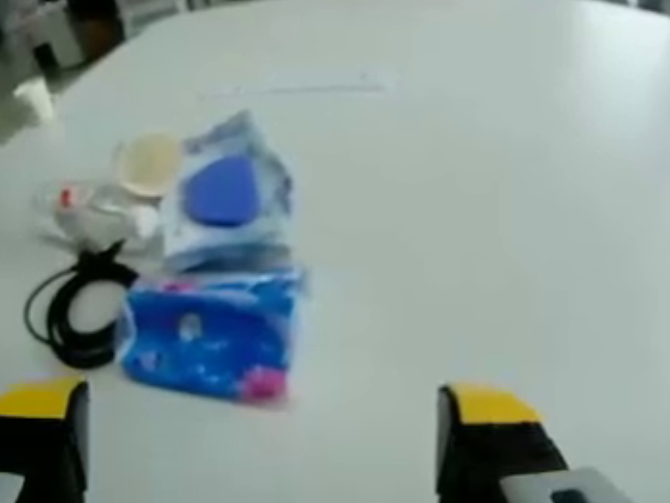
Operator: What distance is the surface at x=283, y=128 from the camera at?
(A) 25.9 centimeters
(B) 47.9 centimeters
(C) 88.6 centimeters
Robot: (B) 47.9 centimeters
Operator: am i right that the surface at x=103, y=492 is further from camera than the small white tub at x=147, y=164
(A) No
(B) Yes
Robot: (A) No
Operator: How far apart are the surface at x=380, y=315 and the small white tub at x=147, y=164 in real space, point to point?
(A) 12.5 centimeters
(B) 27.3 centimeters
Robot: (B) 27.3 centimeters
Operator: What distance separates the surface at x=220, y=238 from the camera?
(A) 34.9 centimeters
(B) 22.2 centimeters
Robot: (A) 34.9 centimeters
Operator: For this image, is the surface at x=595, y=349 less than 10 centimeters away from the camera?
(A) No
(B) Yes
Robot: (A) No
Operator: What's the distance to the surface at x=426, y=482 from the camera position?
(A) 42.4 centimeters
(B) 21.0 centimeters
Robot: (B) 21.0 centimeters
